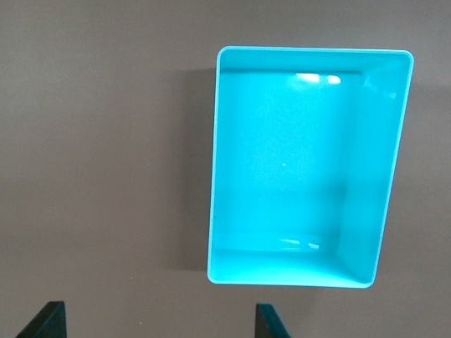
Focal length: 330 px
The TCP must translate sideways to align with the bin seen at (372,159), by 28.2 cm right.
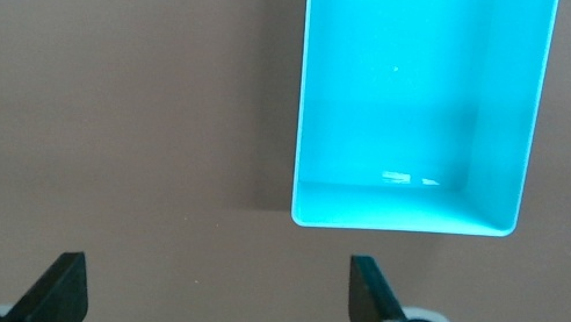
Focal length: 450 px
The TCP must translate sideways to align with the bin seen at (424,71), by 22.3 cm right.
